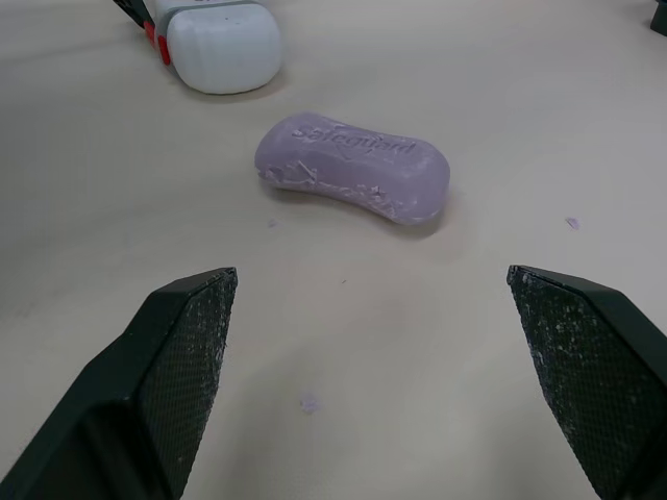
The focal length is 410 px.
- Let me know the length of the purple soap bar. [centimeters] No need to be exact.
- I'd put the purple soap bar at 8 cm.
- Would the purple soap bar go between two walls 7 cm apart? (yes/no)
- Yes.
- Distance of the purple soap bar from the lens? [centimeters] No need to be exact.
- Estimated at 16 cm.
